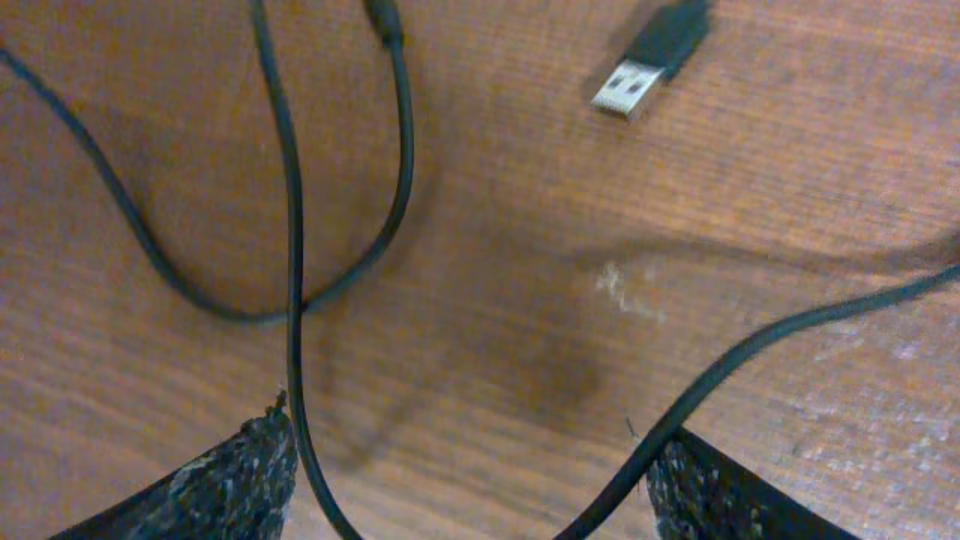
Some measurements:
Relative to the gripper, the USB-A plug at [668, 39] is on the right.
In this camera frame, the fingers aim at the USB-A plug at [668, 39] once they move up.
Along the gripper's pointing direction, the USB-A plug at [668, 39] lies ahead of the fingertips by 64 mm.
